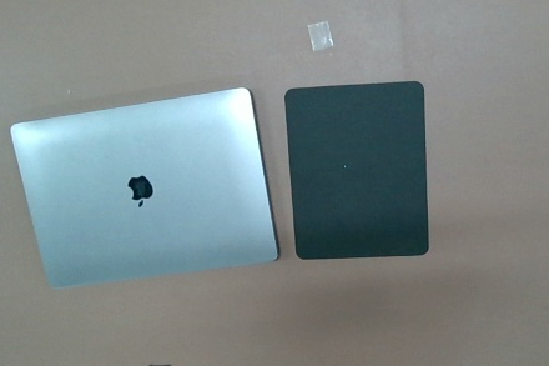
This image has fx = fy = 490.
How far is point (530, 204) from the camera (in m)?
0.575
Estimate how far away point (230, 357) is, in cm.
63.3
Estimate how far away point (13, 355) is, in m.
0.653
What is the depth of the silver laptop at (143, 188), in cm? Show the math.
Physical span ≈ 21.2 cm
Opposite edges: (131, 106), (157, 275)
Span in the image = sqrt((157 - 131)^2 + (275 - 106)^2) = 171 px
Depth = focal length * physical span / span in the image = 490 * 21.2 / 171 = 60.7 cm
